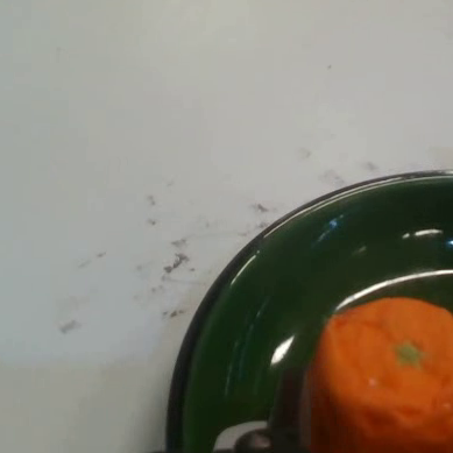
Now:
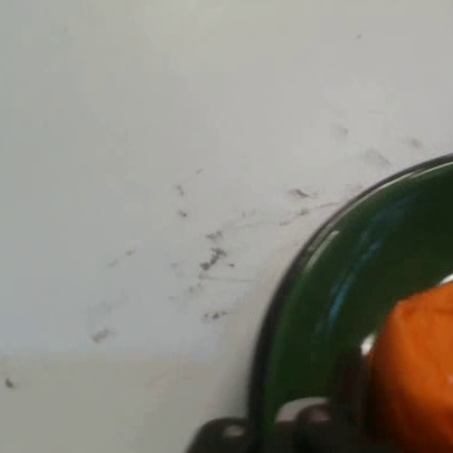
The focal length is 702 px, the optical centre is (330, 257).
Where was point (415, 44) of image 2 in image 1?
[380, 76]
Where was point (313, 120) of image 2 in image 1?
[279, 142]
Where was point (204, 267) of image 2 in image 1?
[167, 270]
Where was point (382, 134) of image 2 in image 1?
[341, 157]
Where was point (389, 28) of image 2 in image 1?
[357, 60]
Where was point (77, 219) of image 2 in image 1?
[54, 223]
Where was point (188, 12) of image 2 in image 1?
[172, 37]
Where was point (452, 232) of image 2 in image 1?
[390, 247]
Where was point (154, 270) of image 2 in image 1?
[121, 271]
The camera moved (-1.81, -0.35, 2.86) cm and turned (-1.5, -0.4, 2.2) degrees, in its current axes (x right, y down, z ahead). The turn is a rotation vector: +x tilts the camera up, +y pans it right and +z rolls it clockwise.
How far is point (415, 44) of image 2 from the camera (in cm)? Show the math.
Same point in image 1: (380, 76)
Lens distortion: small
Without the rotation = (380, 76) rotated by (1.5, 0.4, -2.2) degrees = (378, 54)
Disparity in x = 378 - 415 = -37 px
Pixels from centre = 378 - 330 = 48 px
Depth = (focal length × move right - pixels from centre × move ahead) / disparity = (702 × (-1.81) - 48 × 2.86) / (-37) = (-1270.62 - 137.28) / (-37) = -1407.9 / (-37) = 38.1 cm
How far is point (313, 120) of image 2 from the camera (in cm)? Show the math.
Same point in image 1: (279, 142)
Lens distortion: small
Without the rotation = (279, 142) rotated by (1.5, 0.4, -2.2) degrees = (279, 125)
Disparity in x = 279 - 313 = -34 px
Pixels from centre = 279 - 330 = -51 px
Depth = (focal length × move right - pixels from centre × move ahead) / disparity = (702 × (-1.81) - (-51) × 2.86) / (-34) = (-1270.62 - (-145.86)) / (-34) = -1124.76 / (-34) = 33.1 cm
